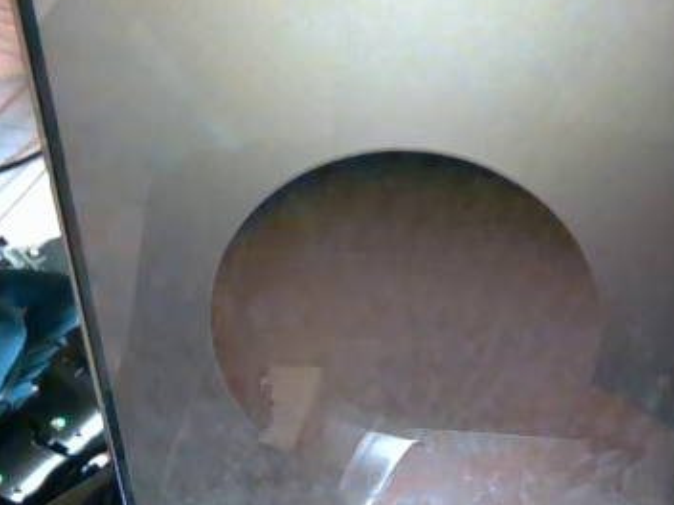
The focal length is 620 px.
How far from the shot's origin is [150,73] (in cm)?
6.6

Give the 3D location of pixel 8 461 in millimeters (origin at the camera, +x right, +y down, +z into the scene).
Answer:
(-214, 138, 423)

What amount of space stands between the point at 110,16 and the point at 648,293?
0.206ft

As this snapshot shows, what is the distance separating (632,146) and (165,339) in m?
0.058

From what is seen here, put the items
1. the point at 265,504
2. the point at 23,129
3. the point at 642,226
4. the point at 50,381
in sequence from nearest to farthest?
1. the point at 642,226
2. the point at 265,504
3. the point at 50,381
4. the point at 23,129

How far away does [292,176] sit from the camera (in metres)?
0.067

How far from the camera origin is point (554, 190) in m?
0.063

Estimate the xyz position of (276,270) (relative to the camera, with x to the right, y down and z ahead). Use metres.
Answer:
(-0.007, 0.002, 0.072)

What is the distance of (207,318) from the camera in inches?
3.00

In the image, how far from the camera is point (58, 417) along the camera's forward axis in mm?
414

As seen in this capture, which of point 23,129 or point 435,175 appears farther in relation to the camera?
point 23,129

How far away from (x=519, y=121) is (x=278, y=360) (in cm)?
4.0

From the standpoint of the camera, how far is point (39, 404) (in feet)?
1.369

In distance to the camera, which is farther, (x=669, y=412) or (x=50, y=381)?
(x=50, y=381)

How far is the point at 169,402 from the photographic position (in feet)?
0.268

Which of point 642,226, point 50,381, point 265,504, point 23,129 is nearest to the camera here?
point 642,226

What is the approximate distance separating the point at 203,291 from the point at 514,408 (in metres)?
0.040

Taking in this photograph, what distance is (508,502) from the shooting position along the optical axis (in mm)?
81

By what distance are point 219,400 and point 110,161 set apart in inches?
1.26

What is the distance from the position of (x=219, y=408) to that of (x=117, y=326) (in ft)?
0.053

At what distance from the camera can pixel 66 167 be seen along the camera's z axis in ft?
0.234

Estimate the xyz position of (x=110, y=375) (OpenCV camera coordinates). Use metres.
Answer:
(-0.029, 0.016, 0.082)

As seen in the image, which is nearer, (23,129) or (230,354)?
(230,354)
